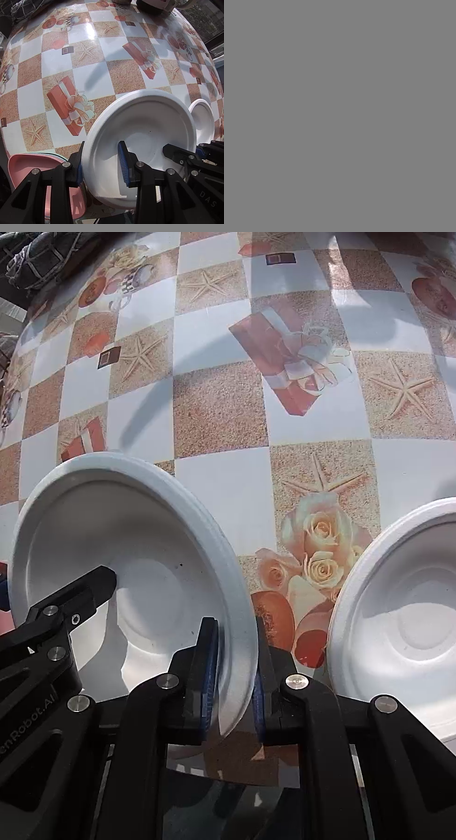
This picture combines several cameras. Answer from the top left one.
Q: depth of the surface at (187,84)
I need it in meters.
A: It's about 0.211 m away.
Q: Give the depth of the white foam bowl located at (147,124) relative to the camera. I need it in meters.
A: It's about 0.126 m away.
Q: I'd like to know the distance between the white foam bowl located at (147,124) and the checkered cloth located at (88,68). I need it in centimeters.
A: That's roughly 13.3 cm.
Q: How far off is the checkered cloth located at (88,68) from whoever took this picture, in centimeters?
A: Around 17.4 cm.
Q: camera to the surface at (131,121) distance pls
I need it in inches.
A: Estimated at 4.7 in.
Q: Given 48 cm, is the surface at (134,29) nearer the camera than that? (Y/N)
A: Y
